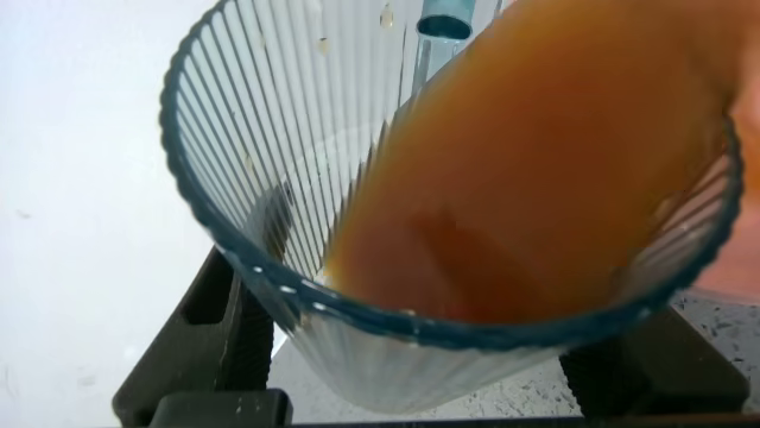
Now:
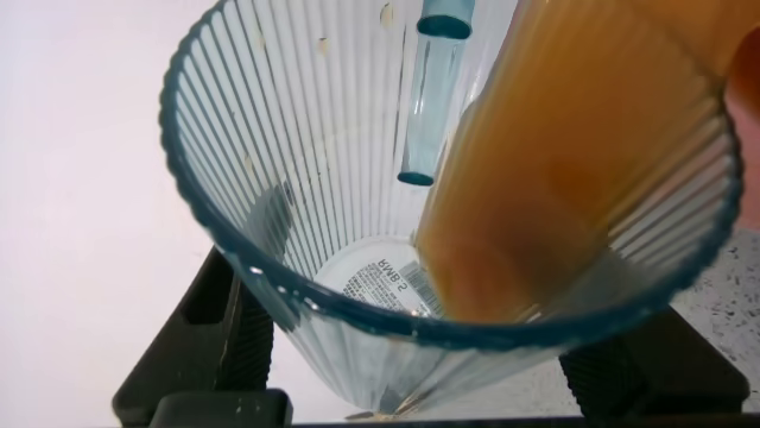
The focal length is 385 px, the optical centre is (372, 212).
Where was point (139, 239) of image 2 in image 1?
out of view
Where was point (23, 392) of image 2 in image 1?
out of view
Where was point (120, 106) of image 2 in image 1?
out of view
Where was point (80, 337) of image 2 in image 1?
out of view
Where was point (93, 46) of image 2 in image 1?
out of view
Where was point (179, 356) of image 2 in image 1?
on the gripper
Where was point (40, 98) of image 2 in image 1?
out of view
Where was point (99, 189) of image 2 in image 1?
out of view
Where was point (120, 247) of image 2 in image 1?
out of view
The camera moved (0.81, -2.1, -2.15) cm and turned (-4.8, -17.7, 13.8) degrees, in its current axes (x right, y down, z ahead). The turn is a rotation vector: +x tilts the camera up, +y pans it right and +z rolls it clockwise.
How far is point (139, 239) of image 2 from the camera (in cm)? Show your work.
Match in image 1: out of view, so can't triangulate
Depth by eye: about 32.9 cm
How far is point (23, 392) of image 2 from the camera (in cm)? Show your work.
Match in image 1: out of view, so can't triangulate
Depth by eye: about 36.1 cm
